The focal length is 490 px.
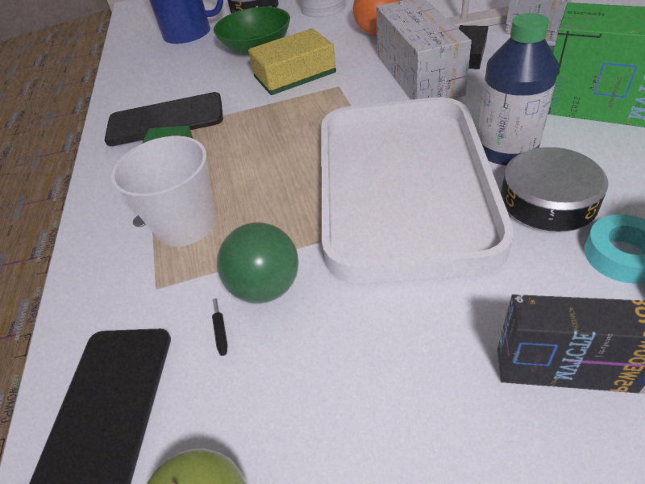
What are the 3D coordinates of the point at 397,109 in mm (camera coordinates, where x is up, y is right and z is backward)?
(152, 86, -565)

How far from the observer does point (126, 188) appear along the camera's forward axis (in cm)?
45.2

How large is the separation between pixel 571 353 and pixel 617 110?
33.5cm

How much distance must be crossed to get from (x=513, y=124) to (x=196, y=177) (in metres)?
0.30

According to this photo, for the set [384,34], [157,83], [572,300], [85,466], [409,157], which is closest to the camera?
[572,300]

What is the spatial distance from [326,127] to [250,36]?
0.33 m

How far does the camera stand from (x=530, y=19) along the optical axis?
0.43 meters

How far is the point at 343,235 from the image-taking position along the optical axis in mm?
456

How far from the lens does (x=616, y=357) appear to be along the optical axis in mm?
305

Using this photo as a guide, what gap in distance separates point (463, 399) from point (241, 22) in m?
0.66

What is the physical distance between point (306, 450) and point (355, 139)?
343mm

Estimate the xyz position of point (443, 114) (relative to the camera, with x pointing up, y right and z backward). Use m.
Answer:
(0.147, 0.139, -0.567)

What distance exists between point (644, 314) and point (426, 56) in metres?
0.36

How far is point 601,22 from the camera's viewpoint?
0.49 meters

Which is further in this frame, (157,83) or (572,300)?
(157,83)

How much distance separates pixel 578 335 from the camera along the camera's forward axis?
294 millimetres

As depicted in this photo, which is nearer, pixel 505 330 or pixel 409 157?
pixel 505 330

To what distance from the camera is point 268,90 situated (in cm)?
65.6

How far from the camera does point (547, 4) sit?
640 mm

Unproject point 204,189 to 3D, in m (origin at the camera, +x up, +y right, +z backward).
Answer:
(0.047, -0.107, -0.446)

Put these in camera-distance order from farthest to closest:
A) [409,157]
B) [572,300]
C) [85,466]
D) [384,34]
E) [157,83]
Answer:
[157,83] > [384,34] > [409,157] > [85,466] > [572,300]

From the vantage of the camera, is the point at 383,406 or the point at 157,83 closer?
the point at 383,406

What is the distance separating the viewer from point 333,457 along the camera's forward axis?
1.068 ft
